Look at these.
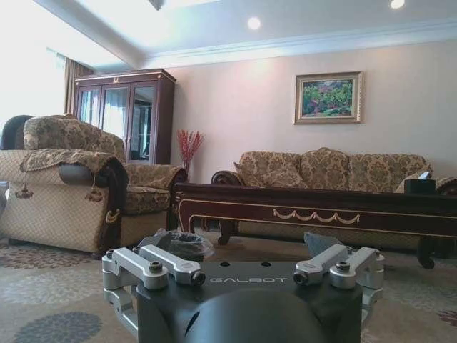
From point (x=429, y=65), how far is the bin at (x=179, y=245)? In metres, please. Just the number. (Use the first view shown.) 3.55
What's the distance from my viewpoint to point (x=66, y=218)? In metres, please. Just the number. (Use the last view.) 1.75
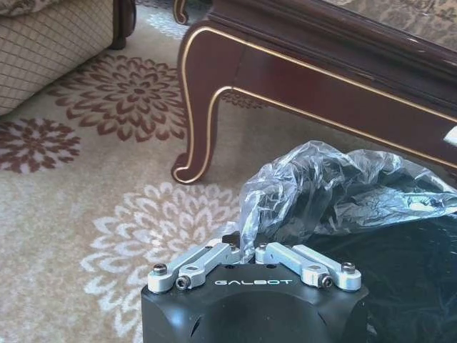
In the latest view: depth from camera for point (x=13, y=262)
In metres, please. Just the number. 0.51
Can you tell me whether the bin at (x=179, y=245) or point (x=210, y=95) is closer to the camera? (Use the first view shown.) bin at (x=179, y=245)
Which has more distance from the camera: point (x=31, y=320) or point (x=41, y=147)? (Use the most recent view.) point (x=41, y=147)
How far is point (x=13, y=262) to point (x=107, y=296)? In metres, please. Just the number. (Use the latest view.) 0.18
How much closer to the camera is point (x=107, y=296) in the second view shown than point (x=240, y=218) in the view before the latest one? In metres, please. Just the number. 1.10
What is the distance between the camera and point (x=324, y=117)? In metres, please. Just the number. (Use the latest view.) 0.57
